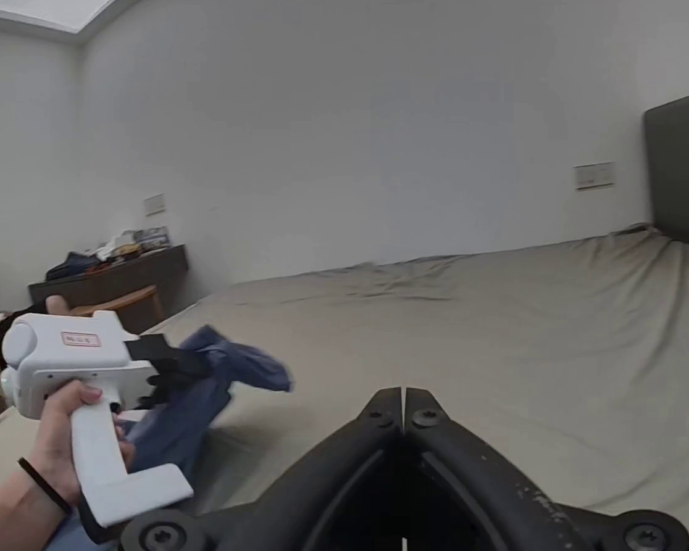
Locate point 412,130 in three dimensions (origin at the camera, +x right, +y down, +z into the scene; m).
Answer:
(0.262, -0.582, 1.305)

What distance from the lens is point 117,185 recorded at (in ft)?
6.237

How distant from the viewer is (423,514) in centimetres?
8.3

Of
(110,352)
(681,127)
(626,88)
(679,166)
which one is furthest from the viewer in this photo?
(626,88)

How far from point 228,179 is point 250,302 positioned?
26.49 inches

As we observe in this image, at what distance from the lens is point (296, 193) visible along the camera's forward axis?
153.4cm

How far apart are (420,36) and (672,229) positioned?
1271 millimetres

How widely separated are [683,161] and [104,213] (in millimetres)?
2999

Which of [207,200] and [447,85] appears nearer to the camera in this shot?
[447,85]

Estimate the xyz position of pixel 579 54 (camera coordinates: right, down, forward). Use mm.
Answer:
(910, -883, 984)

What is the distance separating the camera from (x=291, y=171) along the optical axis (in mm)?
1514

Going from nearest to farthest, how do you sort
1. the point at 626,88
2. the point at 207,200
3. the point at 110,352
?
the point at 110,352, the point at 626,88, the point at 207,200

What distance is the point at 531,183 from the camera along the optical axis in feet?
3.966

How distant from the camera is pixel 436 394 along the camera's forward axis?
1.736ft

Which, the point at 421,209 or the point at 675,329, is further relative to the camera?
the point at 421,209

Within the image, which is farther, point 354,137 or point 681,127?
point 354,137

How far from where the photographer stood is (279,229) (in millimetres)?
1607

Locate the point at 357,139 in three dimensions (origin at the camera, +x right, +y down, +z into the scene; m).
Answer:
(0.041, -0.562, 1.386)

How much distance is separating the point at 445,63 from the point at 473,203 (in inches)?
23.26

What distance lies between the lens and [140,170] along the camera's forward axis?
5.936 feet

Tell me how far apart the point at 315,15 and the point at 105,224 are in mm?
1829

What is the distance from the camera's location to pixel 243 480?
1.389 feet

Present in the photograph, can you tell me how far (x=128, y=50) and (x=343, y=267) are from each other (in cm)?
194.9
